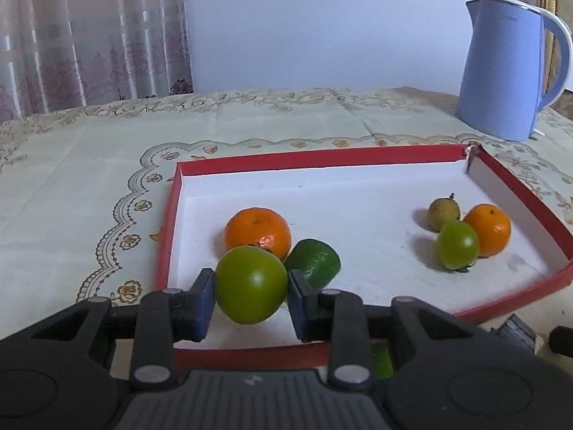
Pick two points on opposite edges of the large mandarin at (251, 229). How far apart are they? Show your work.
Actual span ≈ 4.3 cm
Edge pixels: (225, 226), (291, 236)
Span in pixels = √((291 - 225)² + (236 - 226)²) = 67 px
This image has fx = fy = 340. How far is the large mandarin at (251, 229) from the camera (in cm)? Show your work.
Distance from the camera = focal length · actual span / span in pixels = 340 · 4.3 / 67 = 21.8 cm
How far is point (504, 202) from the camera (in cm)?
26.8
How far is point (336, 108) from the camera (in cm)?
51.0
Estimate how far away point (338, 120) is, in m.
0.46
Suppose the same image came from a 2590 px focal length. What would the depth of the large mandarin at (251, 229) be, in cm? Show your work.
Distance from the camera = focal length · actual span / span in pixels = 2590 · 4.3 / 67 = 166.2 cm
